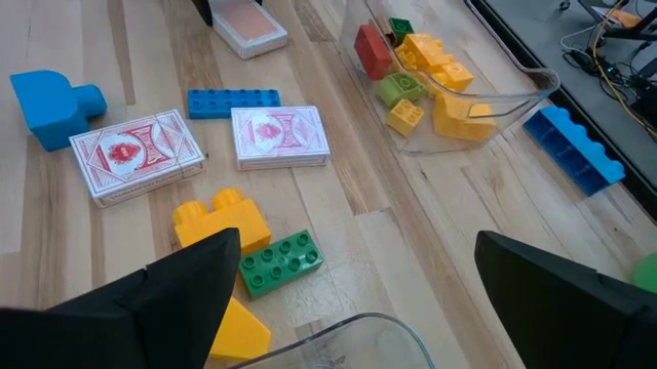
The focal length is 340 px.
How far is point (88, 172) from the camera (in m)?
0.269
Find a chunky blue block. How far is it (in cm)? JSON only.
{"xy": [58, 106], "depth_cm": 27.9}
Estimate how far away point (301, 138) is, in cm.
34.1
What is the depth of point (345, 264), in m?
0.302
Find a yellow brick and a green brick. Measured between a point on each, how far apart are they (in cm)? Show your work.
Yellow brick: at (404, 116), depth: about 36.9 cm
Green brick: at (291, 257), depth: about 27.4 cm
Difference in the image plane: about 17.8 cm
Depth difference = 36.9 - 27.4 = 9.5 cm
Total distance = sqrt(difference in the image plane^2 + depth difference^2) = sqrt(17.8^2 + 9.5^2) = 20.2 cm
